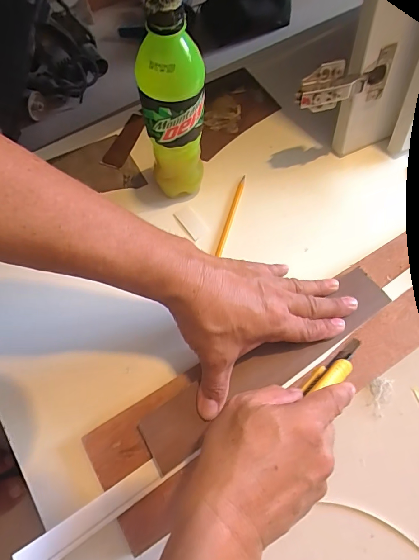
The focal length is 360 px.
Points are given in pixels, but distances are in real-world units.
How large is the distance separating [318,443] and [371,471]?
0.282 meters

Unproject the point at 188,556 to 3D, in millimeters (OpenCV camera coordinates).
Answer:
(-11, 151, 197)

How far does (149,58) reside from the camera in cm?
30.0

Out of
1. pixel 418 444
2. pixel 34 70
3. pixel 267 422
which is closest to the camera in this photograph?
pixel 267 422

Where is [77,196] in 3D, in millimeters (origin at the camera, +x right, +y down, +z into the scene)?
(-87, -55, 236)

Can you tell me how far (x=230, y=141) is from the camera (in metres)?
0.499

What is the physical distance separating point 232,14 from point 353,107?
1.419 ft

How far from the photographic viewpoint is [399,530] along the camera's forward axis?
16.86 inches

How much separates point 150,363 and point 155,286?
15.3 cm

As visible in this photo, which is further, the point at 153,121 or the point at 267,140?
the point at 267,140

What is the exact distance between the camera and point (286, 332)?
31.1 cm

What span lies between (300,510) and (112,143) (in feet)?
1.549

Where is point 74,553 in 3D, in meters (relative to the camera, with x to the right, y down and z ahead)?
(-0.119, 0.239, 0.314)

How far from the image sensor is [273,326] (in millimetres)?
300

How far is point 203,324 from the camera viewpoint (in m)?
0.278

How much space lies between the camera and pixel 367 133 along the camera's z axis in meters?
0.475

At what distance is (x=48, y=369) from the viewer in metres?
0.390

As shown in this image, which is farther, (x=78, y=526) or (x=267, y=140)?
(x=267, y=140)

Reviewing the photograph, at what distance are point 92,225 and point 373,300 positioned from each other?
0.289m

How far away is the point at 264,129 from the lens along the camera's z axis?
1.670ft

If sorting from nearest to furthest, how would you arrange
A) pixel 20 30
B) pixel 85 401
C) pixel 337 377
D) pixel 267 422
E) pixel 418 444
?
pixel 267 422 → pixel 337 377 → pixel 85 401 → pixel 418 444 → pixel 20 30

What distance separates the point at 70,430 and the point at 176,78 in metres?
0.349

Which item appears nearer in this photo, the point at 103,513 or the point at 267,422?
the point at 267,422
